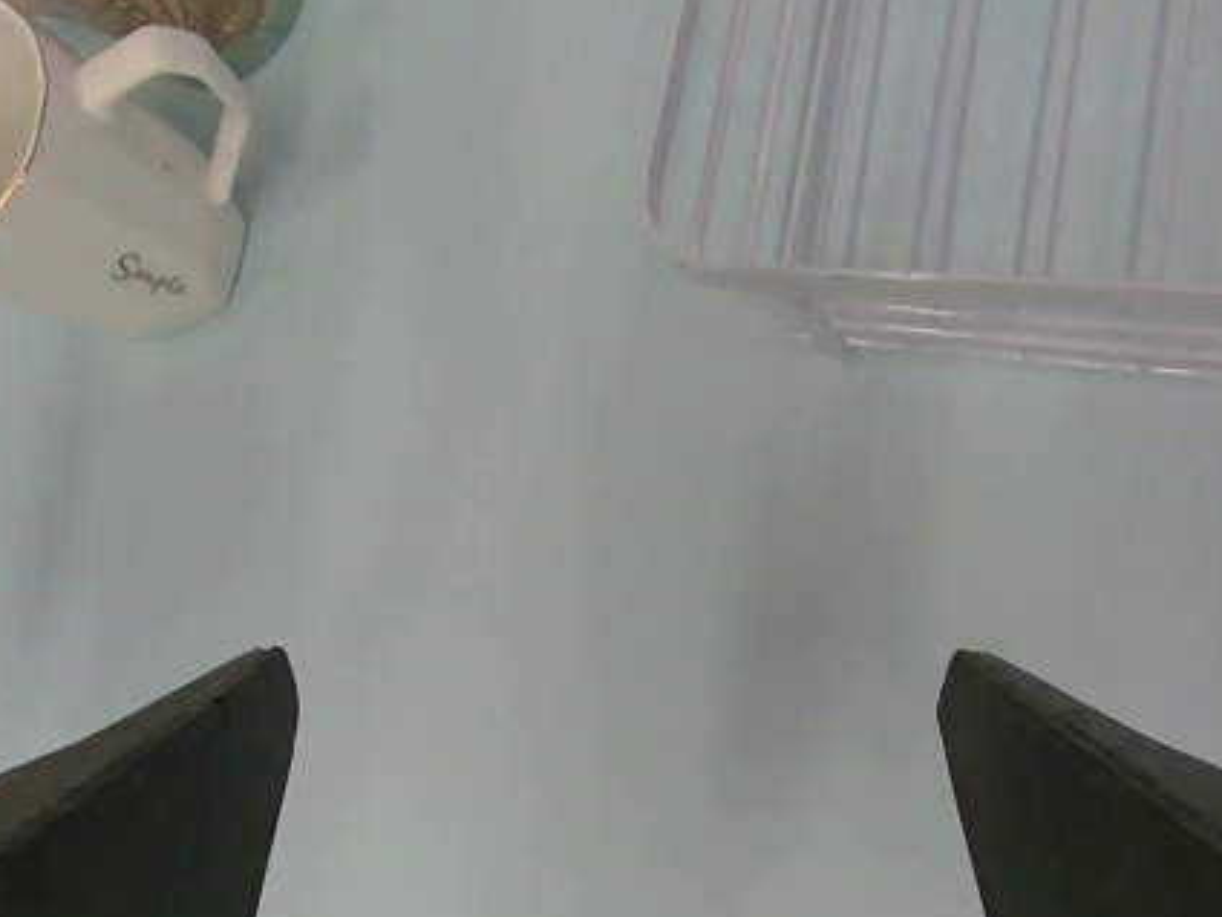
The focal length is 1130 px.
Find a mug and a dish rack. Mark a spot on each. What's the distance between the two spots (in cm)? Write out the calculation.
Mug: at (87, 185), depth ≈ 33.0 cm
Dish rack: at (1113, 111), depth ≈ 33.0 cm
Difference across the image ≈ 30.4 cm
Depth difference = 33.0 − 33.0 = 0.0 cm
Total distance = √(difference across the image² + depth difference²) = √(30.4² + 0.0²) = 30.4 cm
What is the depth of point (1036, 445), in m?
0.326
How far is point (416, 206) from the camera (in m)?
0.399
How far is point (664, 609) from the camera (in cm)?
35.5
